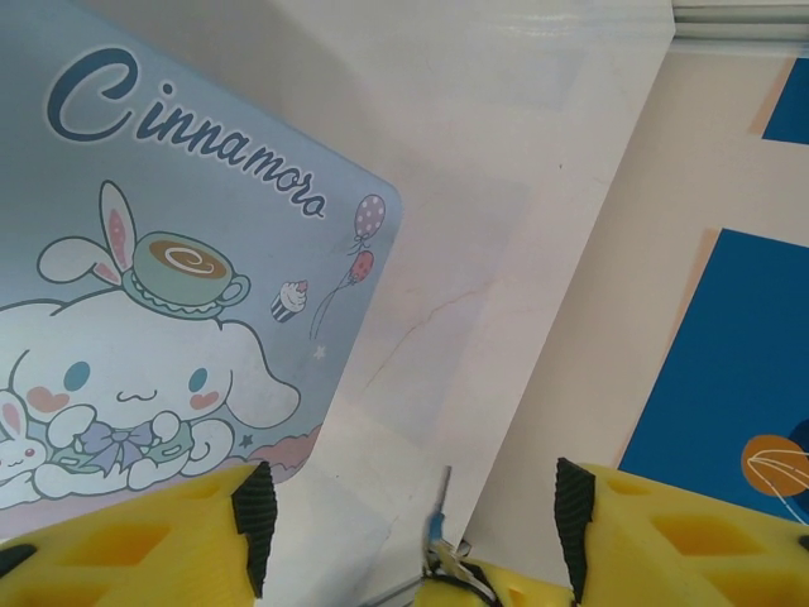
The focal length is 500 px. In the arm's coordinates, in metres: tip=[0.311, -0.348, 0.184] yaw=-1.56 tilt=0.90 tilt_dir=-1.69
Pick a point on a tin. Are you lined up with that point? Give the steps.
Tin: pixel (190, 253)
Going straight down, the gripper lands at: (169, 329)
Error right in the image ≈ 0.011 m
Error up in the image ≈ 0.020 m
Image right, in the arm's axes = (cos(yaw), sin(yaw)) = (cos(-1.56), sin(-1.56)) = (0.011, -1.000)
Image up, in the arm's axes = (-sin(yaw), cos(yaw)) = (1.000, 0.011)
Move = error right × image right + error up × image up = 0.011 × (0.011, -1.000) + 0.020 × (1.000, 0.011) = (0.020, -0.011) m
Target = tip + move = (0.311, -0.348) + (0.020, -0.011) = (0.331, -0.359) m
Distance to move = √(0.020² + (-0.011)²) = 0.023 m
Lined up (within 0.02 m)? 0.023 ≥ 0.02, so no
